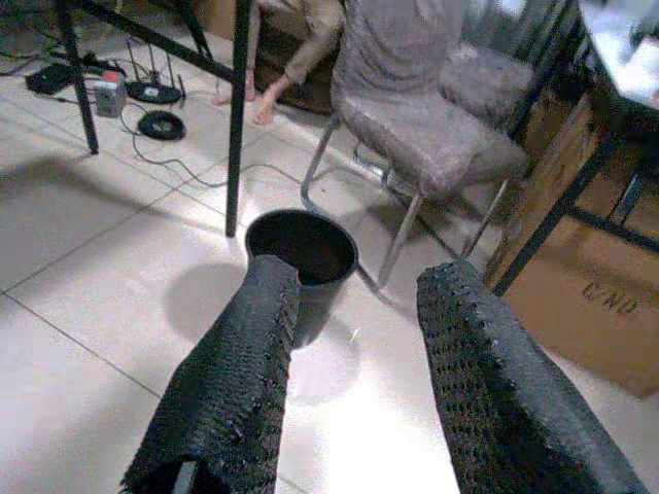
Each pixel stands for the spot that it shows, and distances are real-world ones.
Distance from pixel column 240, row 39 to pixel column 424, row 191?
Roughly 52.3 cm in a straight line.

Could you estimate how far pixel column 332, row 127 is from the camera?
Pixel column 332, row 127 sits about 126.2 cm away.

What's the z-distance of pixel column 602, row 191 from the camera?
About 91.6 cm from the camera.

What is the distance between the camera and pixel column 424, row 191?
98.0 cm from the camera.

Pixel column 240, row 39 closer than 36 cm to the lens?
No

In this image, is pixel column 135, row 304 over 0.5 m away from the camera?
Yes

